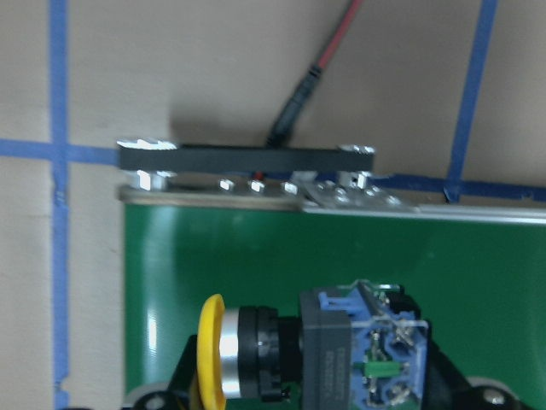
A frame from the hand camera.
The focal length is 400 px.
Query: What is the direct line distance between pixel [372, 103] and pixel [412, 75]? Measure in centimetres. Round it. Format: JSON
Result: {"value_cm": 3}
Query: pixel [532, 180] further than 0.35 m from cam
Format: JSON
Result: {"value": false}
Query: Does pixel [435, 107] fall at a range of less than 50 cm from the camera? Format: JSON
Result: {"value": true}
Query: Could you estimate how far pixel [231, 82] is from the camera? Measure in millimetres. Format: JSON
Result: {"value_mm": 228}
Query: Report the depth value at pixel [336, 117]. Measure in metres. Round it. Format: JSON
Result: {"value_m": 0.24}
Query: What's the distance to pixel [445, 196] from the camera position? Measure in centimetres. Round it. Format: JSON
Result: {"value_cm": 26}
